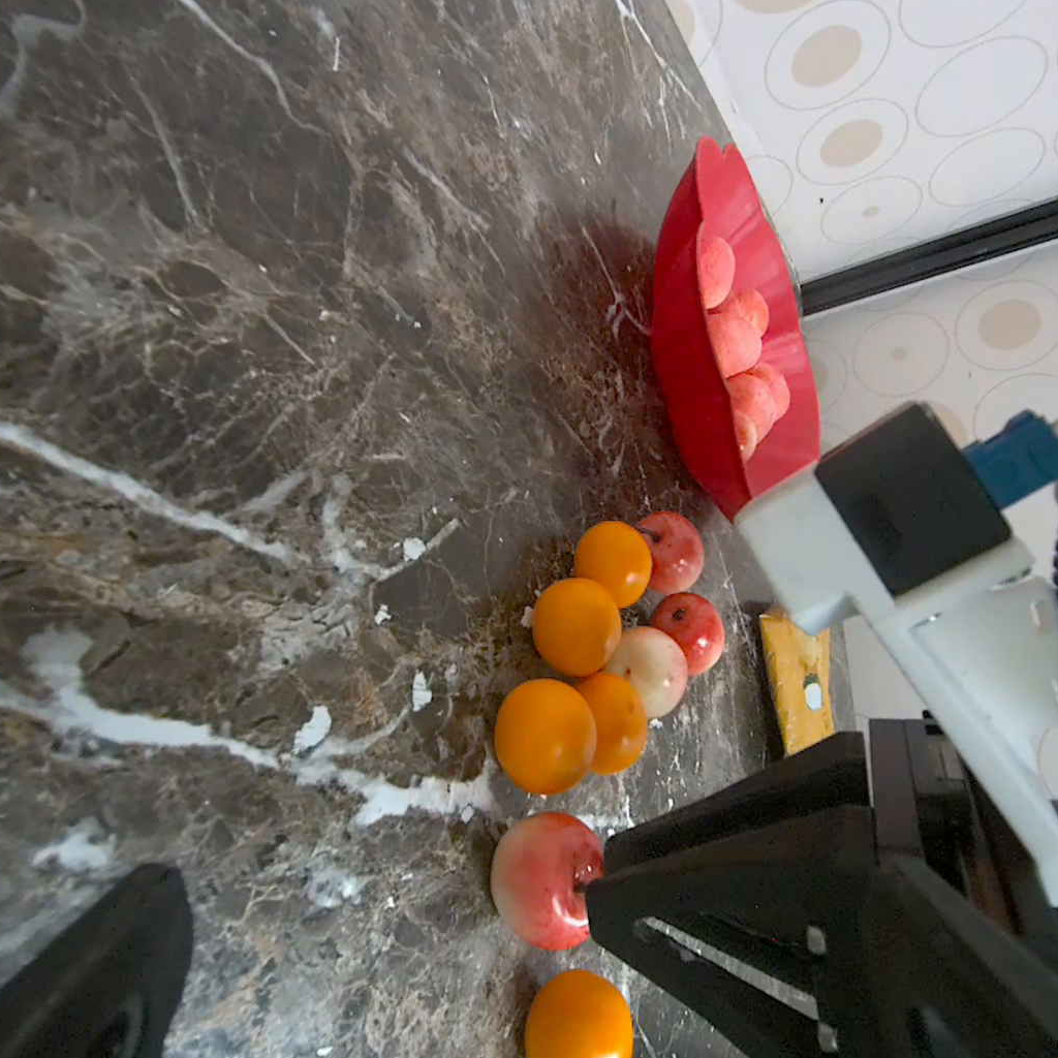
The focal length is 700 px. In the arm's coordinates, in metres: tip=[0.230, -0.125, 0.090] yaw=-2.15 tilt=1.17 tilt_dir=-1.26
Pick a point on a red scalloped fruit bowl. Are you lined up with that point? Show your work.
Red scalloped fruit bowl: pixel (692, 367)
Where the gripper would land if lowered straight down: (179, 850)
Error right in the picture ≈ 0.218 m
Error up in the picture ≈ 0.189 m
Picture right, in the arm's axes = (cos(yaw), sin(yaw)) = (cos(-2.15), sin(-2.15)) = (-0.547, -0.837)
Picture up, in the arm's axes = (-sin(yaw), cos(yaw)) = (0.837, -0.547)
Move = error right × picture right + error up × picture up = 0.218 × (-0.547, -0.837) + 0.189 × (0.837, -0.547) = (0.039, -0.286) m
Goal = tip + move = (0.230, -0.125) + (0.039, -0.286) = (0.269, -0.411) m
Length of the move = √(0.039² + (-0.286)²) = 0.289 m
Lined up (within 0.02 m)? 0.289 ≥ 0.02, so no
